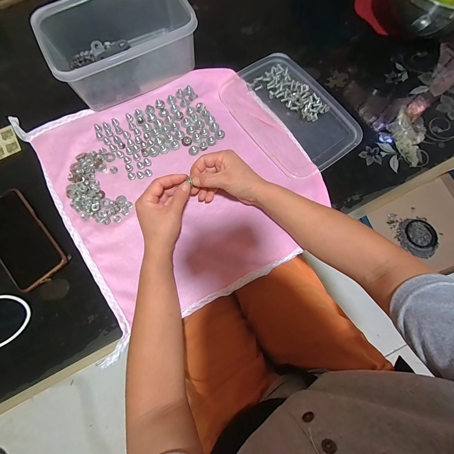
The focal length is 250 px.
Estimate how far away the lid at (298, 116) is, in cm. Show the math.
Endpoints: (248, 65), (334, 162)
Real size ≈ 24.0 cm
Apparent size = √((334 − 248)² + (162 − 65)²) = 130 px
Distance = focal length × real size ÷ apparent size = 250 × 24.0 ÷ 130 = 46.2 cm
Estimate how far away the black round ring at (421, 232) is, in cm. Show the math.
Endpoints: (405, 233), (436, 233)
Real size ≈ 11.4 cm
Apparent size = 436 − 405 = 31 px
Distance = focal length × real size ÷ apparent size = 250 × 11.4 ÷ 31 = 91.9 cm
